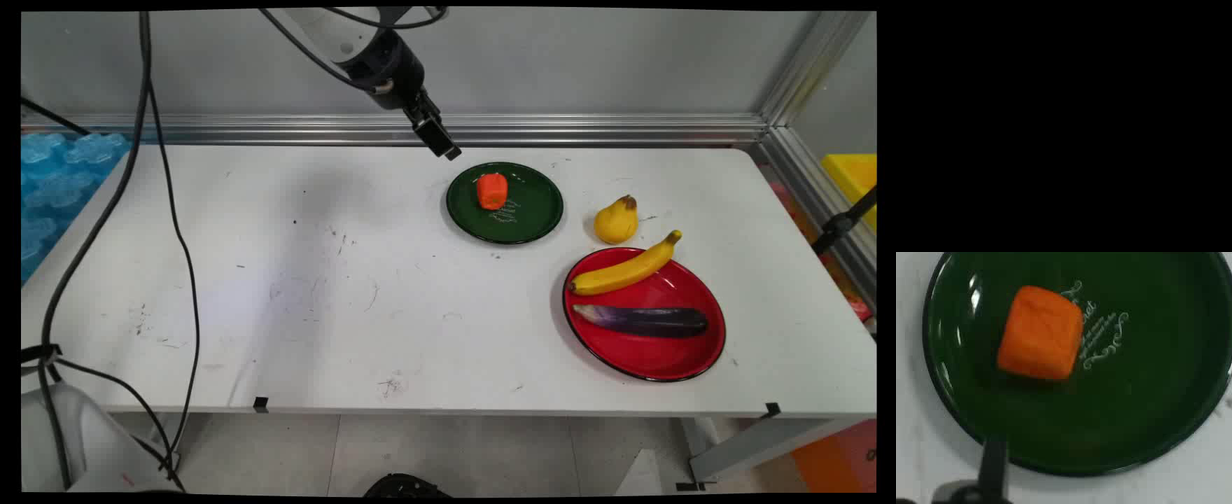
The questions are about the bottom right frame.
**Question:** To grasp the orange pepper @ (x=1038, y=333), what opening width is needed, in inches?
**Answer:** 2.1 inches

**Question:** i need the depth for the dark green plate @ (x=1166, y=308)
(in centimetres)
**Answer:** 43.3 centimetres

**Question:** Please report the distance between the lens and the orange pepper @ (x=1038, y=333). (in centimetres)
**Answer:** 38.6 centimetres

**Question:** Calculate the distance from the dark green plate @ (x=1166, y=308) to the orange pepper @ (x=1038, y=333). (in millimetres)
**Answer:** 106 millimetres

